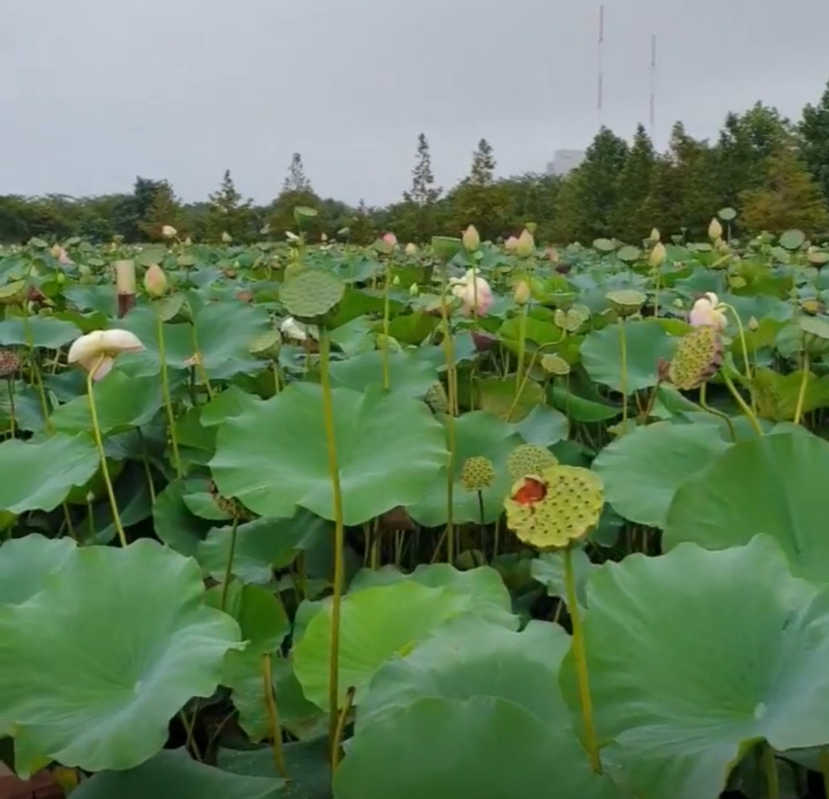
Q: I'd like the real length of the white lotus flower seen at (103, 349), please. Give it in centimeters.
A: 14.1 centimeters.
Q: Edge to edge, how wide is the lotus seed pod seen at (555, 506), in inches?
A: 4.6 inches.
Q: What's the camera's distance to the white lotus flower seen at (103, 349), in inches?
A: 116.4 inches.
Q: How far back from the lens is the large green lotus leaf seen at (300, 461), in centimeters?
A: 257.7 centimeters.
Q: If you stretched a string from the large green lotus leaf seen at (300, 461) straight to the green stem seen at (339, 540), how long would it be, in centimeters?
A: 42.8 centimeters.
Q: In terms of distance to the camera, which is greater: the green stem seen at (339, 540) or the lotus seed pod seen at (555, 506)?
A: The green stem.
